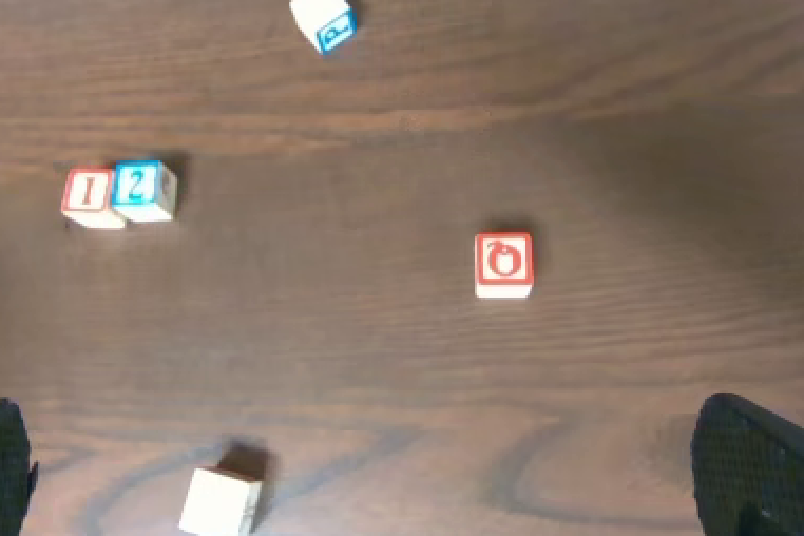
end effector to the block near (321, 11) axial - 39.0 cm
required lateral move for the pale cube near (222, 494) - left
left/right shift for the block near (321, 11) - left: 2.2 cm
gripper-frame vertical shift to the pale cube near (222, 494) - down: 21.7 cm
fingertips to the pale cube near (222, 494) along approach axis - 18.8 cm
